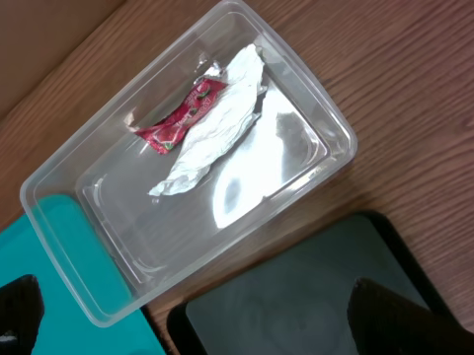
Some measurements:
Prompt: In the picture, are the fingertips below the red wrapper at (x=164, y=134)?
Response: Yes.

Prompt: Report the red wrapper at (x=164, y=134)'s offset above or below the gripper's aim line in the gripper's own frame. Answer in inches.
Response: The gripper should go 1.7 in down.

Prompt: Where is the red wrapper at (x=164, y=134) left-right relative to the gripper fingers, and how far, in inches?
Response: For the red wrapper at (x=164, y=134): 1.5 in left.

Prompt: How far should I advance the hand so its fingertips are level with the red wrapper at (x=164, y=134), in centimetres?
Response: About 30.1 cm.

